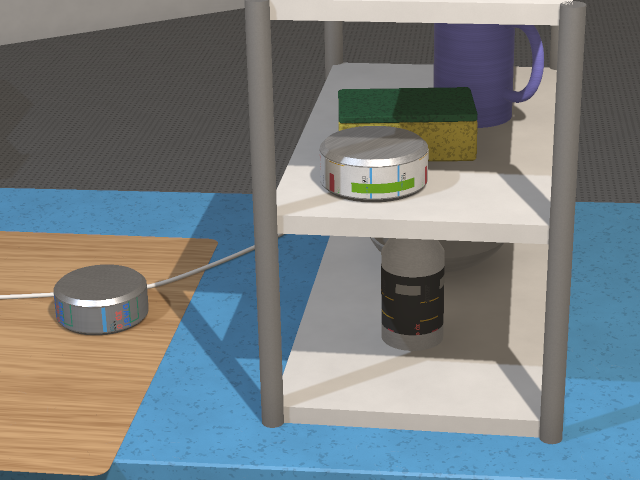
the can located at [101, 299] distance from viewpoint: 1.31 m
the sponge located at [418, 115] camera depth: 1.18 m
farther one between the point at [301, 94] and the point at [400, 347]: the point at [301, 94]
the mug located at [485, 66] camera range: 1.25 m
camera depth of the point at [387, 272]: 1.24 m
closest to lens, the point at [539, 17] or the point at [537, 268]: the point at [539, 17]
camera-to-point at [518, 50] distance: 4.39 m
